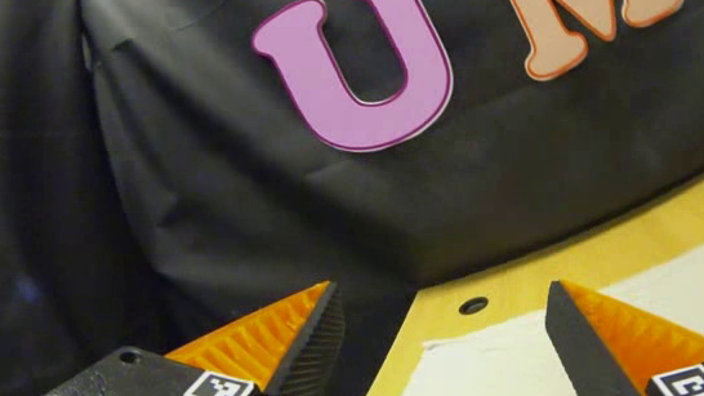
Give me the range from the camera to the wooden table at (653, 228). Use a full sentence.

In camera coordinates, the wooden table at (653, 228) has a depth of 0.566m.

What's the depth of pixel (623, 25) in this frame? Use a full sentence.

In this image, the depth of pixel (623, 25) is roughly 0.498m.

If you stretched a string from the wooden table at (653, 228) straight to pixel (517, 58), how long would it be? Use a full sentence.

As the crow flies, the wooden table at (653, 228) to pixel (517, 58) is 0.409m.

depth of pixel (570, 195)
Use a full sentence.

From where the picture was taken, pixel (570, 195) is about 0.647m away.

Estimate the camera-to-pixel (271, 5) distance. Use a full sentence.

From the viewpoint of this photo, pixel (271, 5) is 0.629m away.

